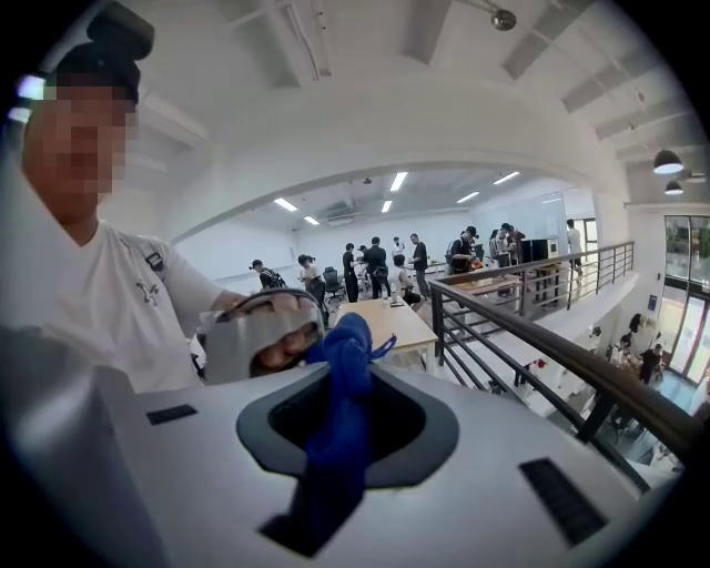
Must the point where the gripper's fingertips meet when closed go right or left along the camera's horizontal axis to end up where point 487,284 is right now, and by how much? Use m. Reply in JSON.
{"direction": "right", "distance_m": 1.801}

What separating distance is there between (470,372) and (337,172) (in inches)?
82.26

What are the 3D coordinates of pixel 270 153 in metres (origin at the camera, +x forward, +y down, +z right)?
(1.387, -1.346, -0.889)

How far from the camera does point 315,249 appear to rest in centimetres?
667.8

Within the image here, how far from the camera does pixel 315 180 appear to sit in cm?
144.3

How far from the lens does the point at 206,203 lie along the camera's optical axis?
1521mm

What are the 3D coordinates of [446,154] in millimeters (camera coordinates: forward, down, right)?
(1309, -1270, 902)

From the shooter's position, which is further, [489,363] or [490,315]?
[489,363]

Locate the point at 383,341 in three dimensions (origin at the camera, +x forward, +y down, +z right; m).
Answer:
(1.212, 0.438, 0.208)

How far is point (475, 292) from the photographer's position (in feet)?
6.03

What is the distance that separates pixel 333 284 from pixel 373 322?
468.3 centimetres

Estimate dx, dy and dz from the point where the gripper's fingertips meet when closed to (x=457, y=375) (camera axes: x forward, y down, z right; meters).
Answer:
(1.188, 0.803, 0.946)

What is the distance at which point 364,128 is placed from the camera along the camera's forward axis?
1297mm

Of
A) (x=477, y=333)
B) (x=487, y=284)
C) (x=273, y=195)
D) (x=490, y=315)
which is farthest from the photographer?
(x=487, y=284)

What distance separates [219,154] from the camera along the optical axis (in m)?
1.40

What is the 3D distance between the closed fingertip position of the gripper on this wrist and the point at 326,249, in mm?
6796

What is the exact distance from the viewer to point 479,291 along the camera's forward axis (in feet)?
6.04

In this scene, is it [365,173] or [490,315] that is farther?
[365,173]

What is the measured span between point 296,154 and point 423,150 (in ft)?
4.07

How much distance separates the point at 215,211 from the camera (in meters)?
1.53

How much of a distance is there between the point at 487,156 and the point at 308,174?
6.214 ft

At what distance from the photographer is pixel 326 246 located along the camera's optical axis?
6636 mm

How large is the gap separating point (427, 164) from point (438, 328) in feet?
5.38

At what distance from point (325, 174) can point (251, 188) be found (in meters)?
0.82

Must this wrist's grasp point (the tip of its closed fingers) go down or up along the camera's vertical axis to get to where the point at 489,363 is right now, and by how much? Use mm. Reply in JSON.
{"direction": "down", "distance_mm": 895}

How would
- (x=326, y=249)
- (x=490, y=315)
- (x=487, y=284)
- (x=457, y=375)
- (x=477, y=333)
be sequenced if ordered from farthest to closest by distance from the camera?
(x=326, y=249) → (x=487, y=284) → (x=457, y=375) → (x=477, y=333) → (x=490, y=315)

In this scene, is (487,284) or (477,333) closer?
(477,333)
